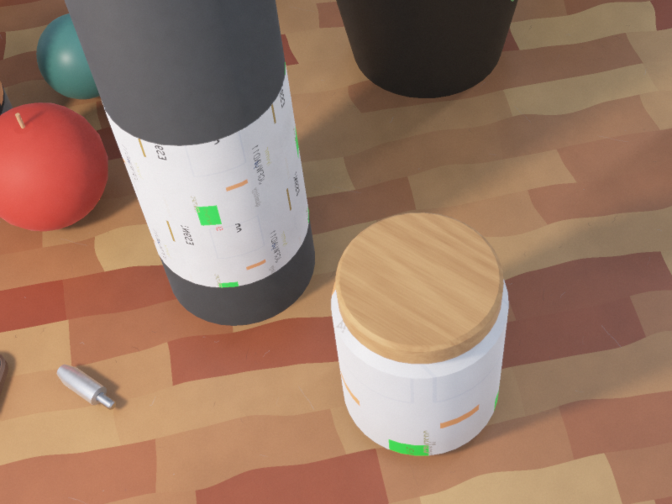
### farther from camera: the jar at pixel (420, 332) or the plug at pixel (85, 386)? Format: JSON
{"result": "plug"}

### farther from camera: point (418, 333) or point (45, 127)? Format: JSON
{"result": "point (45, 127)"}

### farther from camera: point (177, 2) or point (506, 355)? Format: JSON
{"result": "point (506, 355)"}

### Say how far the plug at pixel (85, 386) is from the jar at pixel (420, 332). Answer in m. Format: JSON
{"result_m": 0.207}

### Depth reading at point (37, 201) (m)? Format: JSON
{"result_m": 0.587}

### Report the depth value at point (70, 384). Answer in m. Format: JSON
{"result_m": 0.560}

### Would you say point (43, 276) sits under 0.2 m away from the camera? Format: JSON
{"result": false}

